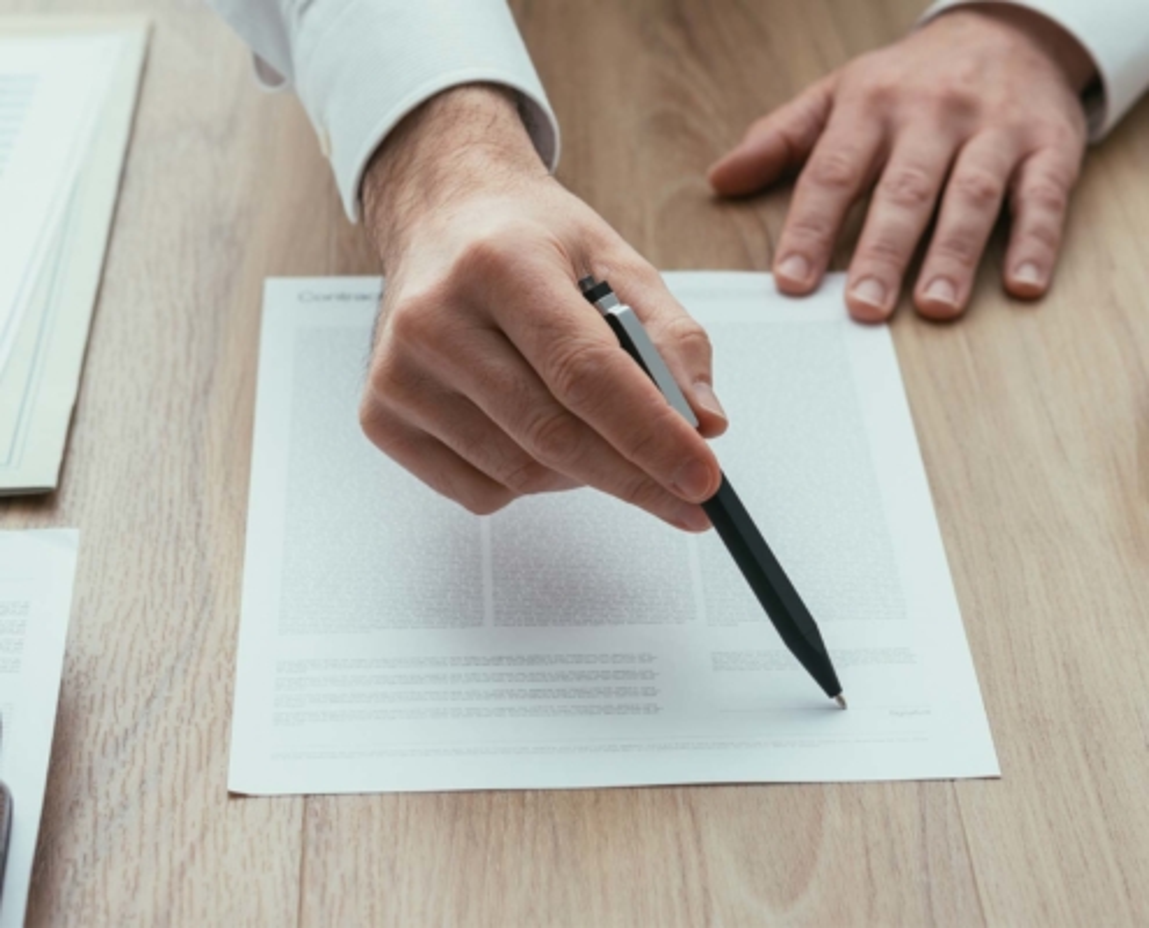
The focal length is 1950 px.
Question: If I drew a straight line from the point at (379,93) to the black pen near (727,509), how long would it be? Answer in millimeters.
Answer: about 183 mm

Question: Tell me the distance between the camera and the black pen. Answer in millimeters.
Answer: about 547 mm

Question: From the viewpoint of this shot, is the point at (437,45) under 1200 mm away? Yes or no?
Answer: yes

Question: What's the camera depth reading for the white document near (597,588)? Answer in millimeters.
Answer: about 584 mm

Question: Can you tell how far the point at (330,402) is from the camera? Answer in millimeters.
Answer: about 628 mm

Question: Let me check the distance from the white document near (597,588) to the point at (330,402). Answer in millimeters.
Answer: about 112 mm

